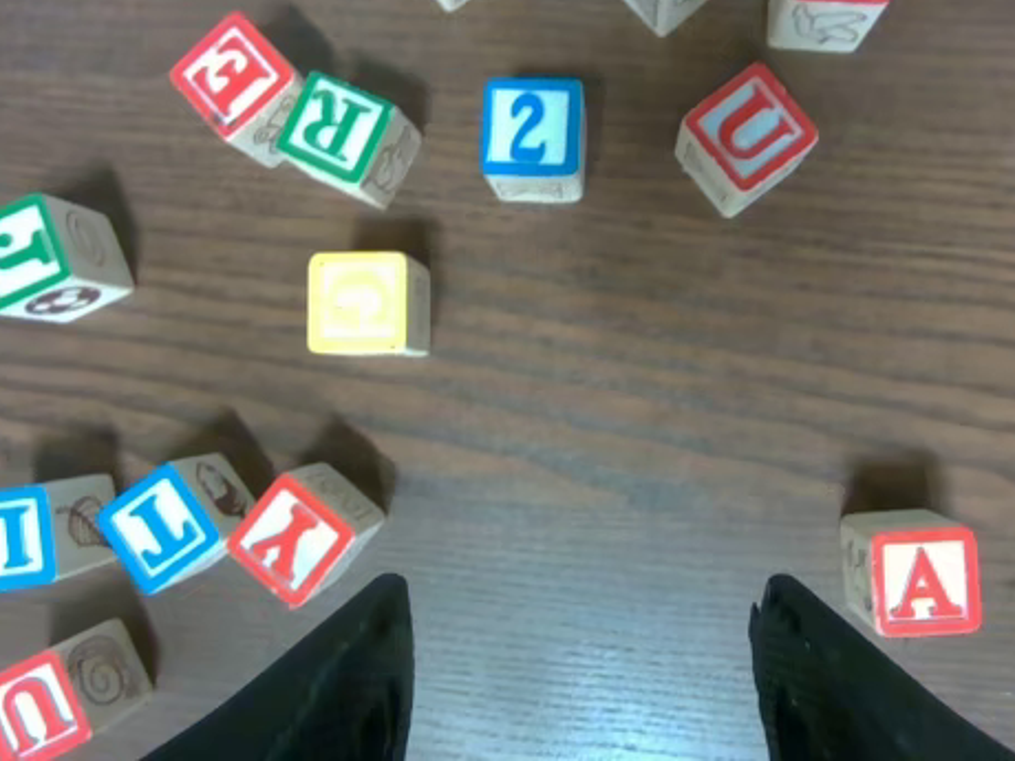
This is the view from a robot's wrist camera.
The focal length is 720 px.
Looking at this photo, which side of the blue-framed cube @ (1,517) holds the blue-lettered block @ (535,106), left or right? Right.
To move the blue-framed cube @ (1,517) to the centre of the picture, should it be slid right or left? Right.
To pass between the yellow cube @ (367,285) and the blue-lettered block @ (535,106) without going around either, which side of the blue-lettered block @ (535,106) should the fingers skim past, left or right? Left.
